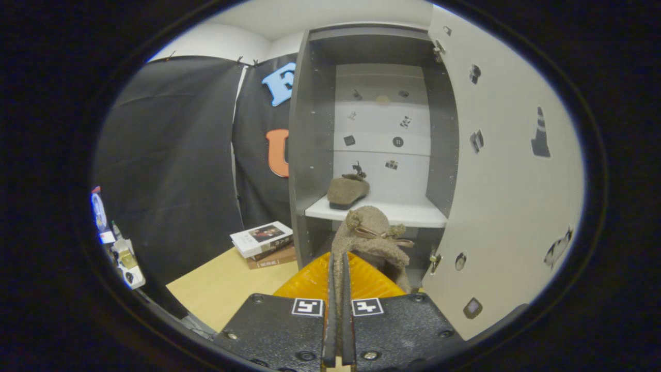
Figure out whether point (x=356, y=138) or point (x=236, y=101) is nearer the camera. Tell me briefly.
Checking point (x=236, y=101) against point (x=356, y=138), the one with less depth is point (x=356, y=138).
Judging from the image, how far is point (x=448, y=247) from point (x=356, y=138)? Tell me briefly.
A string stretched from point (x=448, y=247) to point (x=356, y=138) would measure 19.1 inches.
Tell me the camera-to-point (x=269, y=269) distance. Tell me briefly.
In camera coordinates, point (x=269, y=269) has a depth of 22.3 inches.
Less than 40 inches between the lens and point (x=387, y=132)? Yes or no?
yes
